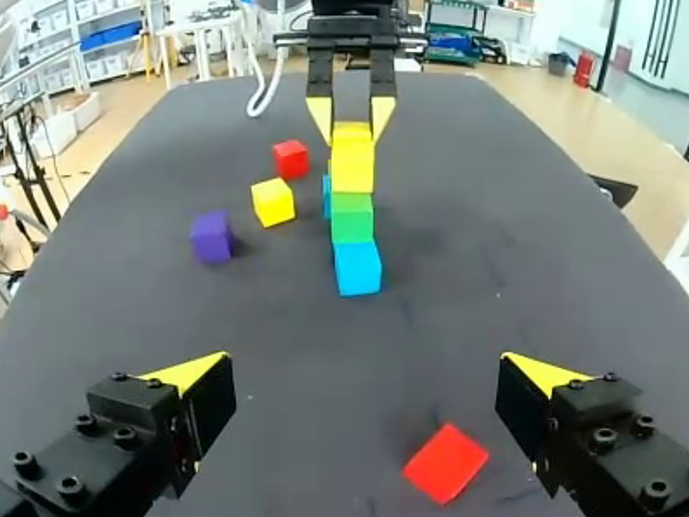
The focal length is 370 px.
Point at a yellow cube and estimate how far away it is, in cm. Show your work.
Position in the image: (273, 198)
Edge pixels: (266, 180), (281, 223)
Size in pixels = √((281 − 266)² + (223 − 180)²) = 46 px
Real size ≈ 4.2 cm
Depth = focal length × real size ÷ size in pixels = 370 × 4.2 ÷ 46 = 33.8 cm
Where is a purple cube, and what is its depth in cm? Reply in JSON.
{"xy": [212, 235], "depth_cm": 27.3}
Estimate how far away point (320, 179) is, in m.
0.395
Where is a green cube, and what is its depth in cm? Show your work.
Position in the image: (351, 209)
Edge pixels: (351, 193), (351, 242)
Size in pixels = 242 − 193 = 49 px
Real size ≈ 3.5 cm
Depth = focal length × real size ÷ size in pixels = 370 × 3.5 ÷ 49 = 26.4 cm
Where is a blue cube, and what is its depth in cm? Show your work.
Position in the image: (358, 264)
Edge pixels: (356, 244), (360, 294)
Size in pixels = √((360 − 356)² + (294 − 244)²) = 50 px
Real size ≈ 3.7 cm
Depth = focal length × real size ÷ size in pixels = 370 × 3.7 ÷ 50 = 27.4 cm
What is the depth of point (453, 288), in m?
0.282
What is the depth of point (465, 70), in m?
3.864
